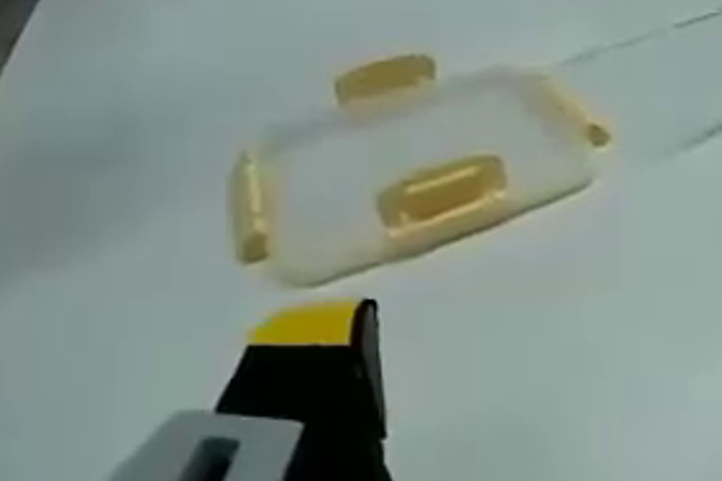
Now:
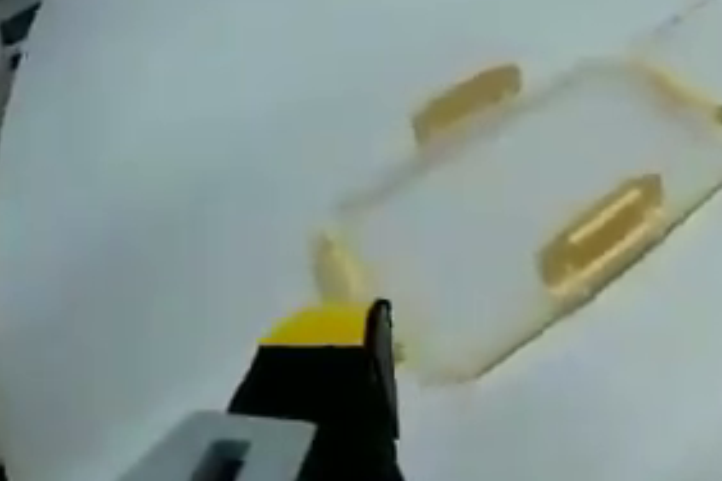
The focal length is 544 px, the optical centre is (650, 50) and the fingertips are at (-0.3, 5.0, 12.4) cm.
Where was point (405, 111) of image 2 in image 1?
[333, 75]
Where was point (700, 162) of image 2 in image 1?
[553, 166]
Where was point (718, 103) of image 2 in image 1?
[590, 123]
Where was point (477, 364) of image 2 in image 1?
[315, 277]
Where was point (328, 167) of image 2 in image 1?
[269, 111]
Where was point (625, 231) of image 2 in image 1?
[463, 200]
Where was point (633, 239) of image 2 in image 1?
[471, 209]
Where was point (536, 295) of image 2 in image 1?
[376, 232]
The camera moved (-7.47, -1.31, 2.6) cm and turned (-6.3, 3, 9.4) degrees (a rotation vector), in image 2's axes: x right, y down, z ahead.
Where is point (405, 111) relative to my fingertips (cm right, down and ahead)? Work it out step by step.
In image 1: (333, 75)
Lens distortion: too large to triangulate
Depth by eye ≈ 27.4 cm
Right of the camera ≈ -13.4 cm
Down from the camera ≈ 3.3 cm
Offset = (right, down, depth) - fingertips = (-13.4, 3.3, 27.4) - (-0.3, 5.0, 12.4) = (-13.1, -1.7, 15.0) cm
If I closed now, would that point be between the fingertips? no
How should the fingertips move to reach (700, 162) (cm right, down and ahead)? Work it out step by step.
In image 1: (553, 166)
Lens distortion: small
Corrected for the turn = (553, 166) rotated by (6.3, -3, -9.4) degrees = (541, 122)
Shift in x = 541 - 700 = -159 px
Pixels from centre = 541 - 650 = -109 px
Depth = (focal length * move right - pixels from centre * move ahead) / shift = (544 * (-7.47) - (-109) * 2.6) / (-159) = (-4063.68 - (-283.4)) / (-159) = -3780.28 / (-159) = 23.8 cm
Right of the camera = (x - centre x) * depth / focal length = (700 - 650) * 23.8 / 544 = 2.2 cm
Down from the camera = (y - centre y) * depth / focal length = (162 - 50) * 23.8 / 544 = 4.9 cm
Offset = (right, down, depth) - fingertips = (2.2, 4.9, 23.8) - (-0.3, 5.0, 12.4) = (2.5, -0.1, 11.4) cm
If I closed now, would that point be between the fingertips? no
